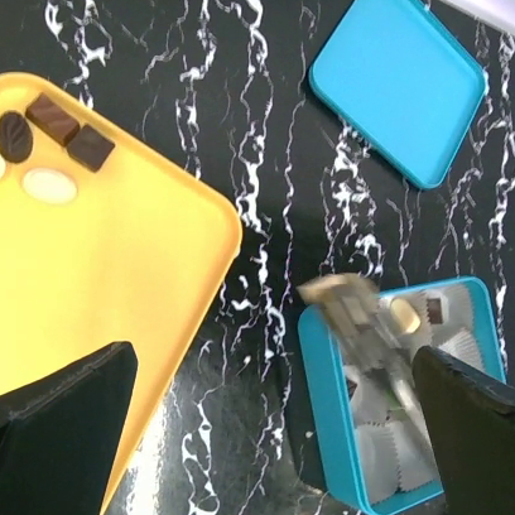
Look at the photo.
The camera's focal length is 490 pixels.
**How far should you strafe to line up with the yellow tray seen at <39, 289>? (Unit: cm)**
Close to 17.6 centimetres left.

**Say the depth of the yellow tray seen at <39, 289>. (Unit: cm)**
35.9 centimetres, roughly.

